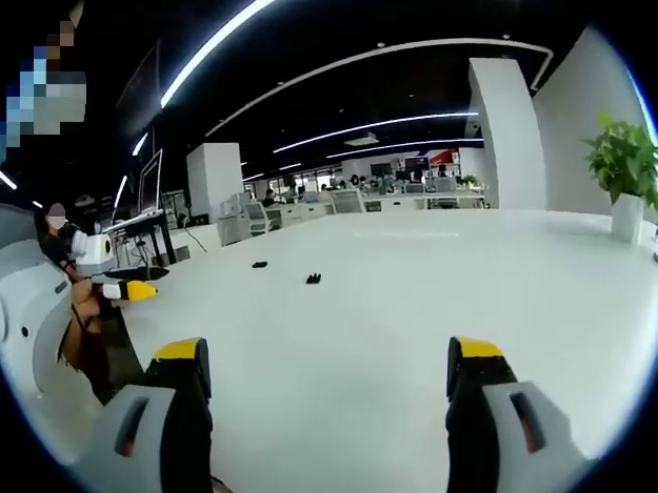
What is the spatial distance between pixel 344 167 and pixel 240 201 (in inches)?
97.89

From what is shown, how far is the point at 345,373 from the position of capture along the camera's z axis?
156 millimetres

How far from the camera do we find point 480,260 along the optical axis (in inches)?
14.83

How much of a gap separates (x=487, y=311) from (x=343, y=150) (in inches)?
210.25

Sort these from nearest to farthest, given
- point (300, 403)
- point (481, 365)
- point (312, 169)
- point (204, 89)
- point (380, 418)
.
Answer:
point (481, 365) → point (380, 418) → point (300, 403) → point (204, 89) → point (312, 169)

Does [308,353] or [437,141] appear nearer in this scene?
[308,353]

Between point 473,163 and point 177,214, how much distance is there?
725.6 centimetres

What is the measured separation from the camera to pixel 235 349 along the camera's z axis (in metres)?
0.20

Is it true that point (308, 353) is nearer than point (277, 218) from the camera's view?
Yes

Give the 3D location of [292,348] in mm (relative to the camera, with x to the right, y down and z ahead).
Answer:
(-36, 99, 197)

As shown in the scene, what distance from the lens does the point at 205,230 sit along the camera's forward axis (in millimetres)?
2083

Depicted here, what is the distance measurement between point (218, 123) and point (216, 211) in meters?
1.96

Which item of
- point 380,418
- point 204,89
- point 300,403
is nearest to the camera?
point 380,418

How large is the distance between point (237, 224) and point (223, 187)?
1038mm

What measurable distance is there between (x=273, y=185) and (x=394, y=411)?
584.9 centimetres

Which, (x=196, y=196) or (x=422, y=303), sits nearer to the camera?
(x=422, y=303)

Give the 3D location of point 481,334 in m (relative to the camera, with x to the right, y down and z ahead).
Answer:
(0.148, 0.086, 0.166)

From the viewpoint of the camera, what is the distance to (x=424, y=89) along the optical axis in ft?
9.34

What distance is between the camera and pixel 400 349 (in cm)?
17.6

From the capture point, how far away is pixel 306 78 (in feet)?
8.76

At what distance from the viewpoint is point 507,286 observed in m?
0.24

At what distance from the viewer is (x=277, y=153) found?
5378 mm

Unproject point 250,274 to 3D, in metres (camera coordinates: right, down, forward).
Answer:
(-0.170, 0.061, 0.456)
